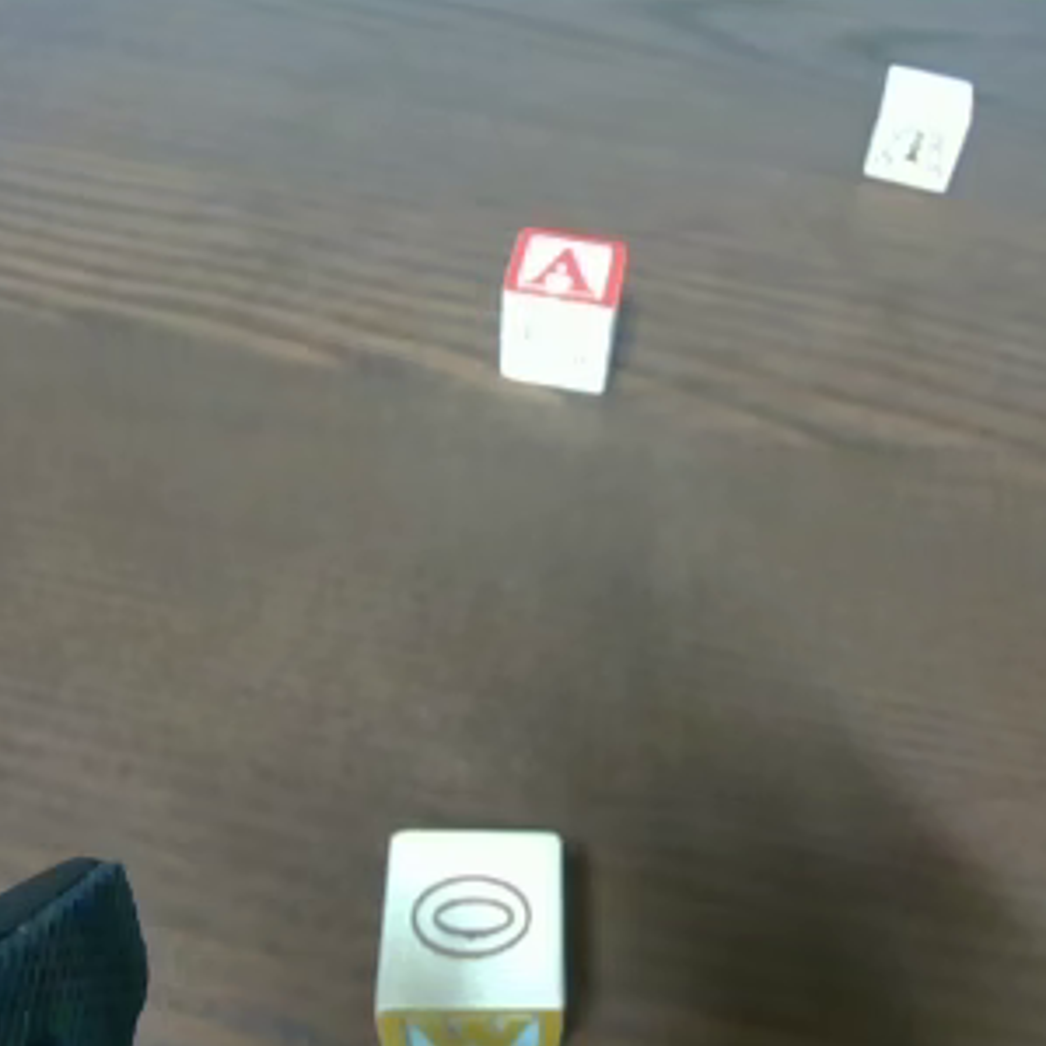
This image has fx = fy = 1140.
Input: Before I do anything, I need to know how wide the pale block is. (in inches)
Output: 1.2
